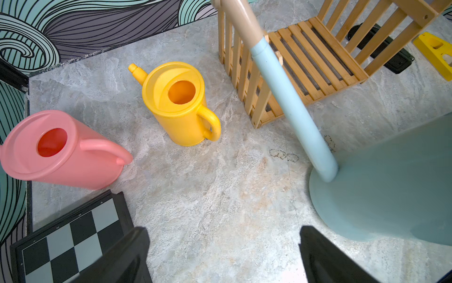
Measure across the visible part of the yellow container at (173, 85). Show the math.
Actual size ≈ 8.3 cm
Opposite edges: (152, 112), (204, 87)
Apparent size = √((204 − 152)² + (112 − 87)²) = 58 px
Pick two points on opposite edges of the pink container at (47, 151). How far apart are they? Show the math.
Actual size ≈ 9.4 cm
Opposite edges: (62, 184), (71, 116)
Apparent size = √((71 − 62)² + (184 − 116)²) = 69 px
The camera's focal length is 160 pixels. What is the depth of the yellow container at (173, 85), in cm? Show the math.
Depth = focal length × actual size ÷ apparent size = 160 × 8.3 ÷ 58 = 22.9 cm
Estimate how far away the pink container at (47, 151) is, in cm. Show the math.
Depth = focal length × actual size ÷ apparent size = 160 × 9.4 ÷ 69 = 21.8 cm
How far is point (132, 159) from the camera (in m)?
0.322
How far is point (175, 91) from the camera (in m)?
0.249
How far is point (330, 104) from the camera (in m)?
0.361
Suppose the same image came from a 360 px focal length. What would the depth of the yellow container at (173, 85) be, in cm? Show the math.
Depth = focal length × actual size ÷ apparent size = 360 × 8.3 ÷ 58 = 51.5 cm
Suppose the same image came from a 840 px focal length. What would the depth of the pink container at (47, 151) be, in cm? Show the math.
Depth = focal length × actual size ÷ apparent size = 840 × 9.4 ÷ 69 = 114.4 cm
